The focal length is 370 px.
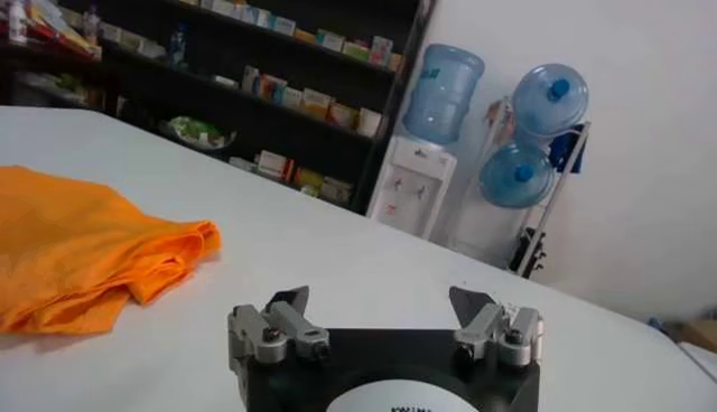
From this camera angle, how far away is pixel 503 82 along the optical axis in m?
1.755

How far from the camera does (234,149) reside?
214.0 centimetres

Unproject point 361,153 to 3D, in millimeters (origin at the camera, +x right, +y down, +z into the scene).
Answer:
(-8, -287, 1973)

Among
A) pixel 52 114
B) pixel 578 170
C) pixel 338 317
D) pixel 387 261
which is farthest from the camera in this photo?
pixel 578 170

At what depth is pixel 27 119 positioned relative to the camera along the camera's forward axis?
0.628 m

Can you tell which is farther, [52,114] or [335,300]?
[52,114]

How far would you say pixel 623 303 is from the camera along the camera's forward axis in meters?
1.923

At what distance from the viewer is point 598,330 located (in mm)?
541

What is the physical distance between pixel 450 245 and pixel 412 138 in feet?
2.158

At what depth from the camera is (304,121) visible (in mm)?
2004

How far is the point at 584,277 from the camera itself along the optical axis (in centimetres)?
193.1

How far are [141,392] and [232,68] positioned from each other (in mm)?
2105

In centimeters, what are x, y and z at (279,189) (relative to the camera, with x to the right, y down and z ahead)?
(-15.7, -3.4, 69.5)

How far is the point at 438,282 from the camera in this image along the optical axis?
20.80 inches

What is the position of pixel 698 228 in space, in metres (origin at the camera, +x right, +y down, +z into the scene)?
(1.616, 0.103, 1.752)

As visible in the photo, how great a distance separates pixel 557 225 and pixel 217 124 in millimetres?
1951

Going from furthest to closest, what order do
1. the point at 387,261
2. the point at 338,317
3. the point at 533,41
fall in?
1. the point at 533,41
2. the point at 387,261
3. the point at 338,317

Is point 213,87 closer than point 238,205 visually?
No

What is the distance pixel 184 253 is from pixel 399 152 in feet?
4.225

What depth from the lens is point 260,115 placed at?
6.739 ft

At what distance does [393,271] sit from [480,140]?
150.2 centimetres

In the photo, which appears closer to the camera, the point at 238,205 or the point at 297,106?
the point at 238,205

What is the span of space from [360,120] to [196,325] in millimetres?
1565
